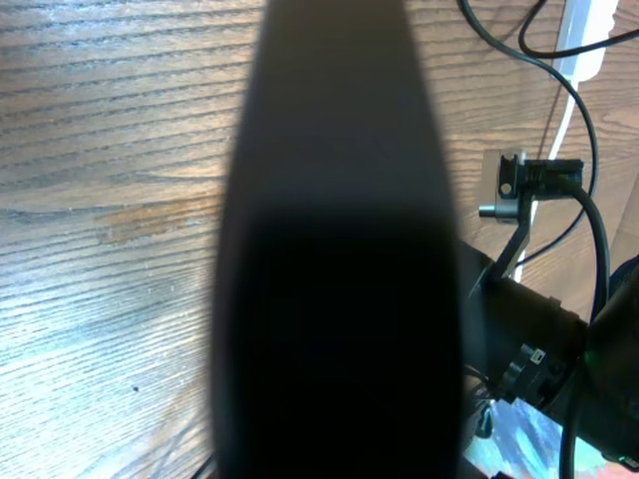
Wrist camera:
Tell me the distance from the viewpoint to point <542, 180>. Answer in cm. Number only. 23.3
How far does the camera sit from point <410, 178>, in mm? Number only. 331
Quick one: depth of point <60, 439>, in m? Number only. 0.228
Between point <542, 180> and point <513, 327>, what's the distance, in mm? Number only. 80
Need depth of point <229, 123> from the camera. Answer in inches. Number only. 8.8
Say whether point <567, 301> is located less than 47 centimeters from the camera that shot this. No.
